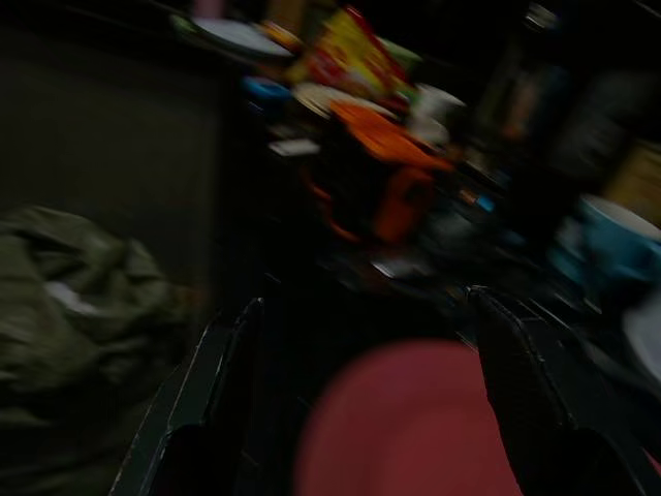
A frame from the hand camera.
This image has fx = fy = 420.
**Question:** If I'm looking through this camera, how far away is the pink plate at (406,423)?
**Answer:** 228mm

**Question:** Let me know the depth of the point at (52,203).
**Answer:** 983mm

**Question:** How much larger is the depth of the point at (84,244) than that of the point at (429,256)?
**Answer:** 526mm

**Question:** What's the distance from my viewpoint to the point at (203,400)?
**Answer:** 69mm

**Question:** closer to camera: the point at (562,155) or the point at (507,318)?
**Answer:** The point at (507,318)

